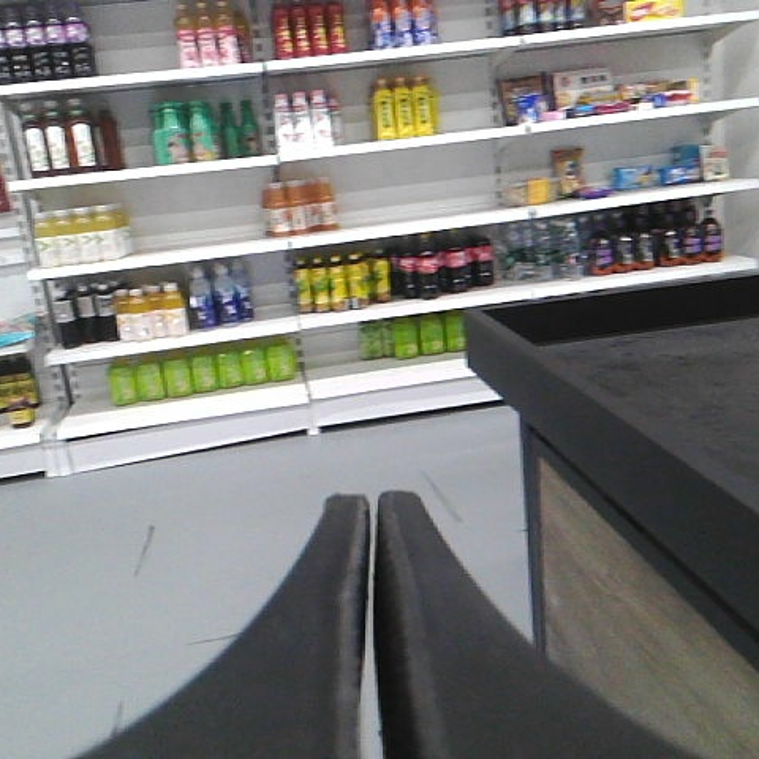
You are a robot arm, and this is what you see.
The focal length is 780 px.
1. Lateral offset, tool tip to the dark divider at pixel (280, 694)? Give it in inches. Use signs: + is right.
-0.3
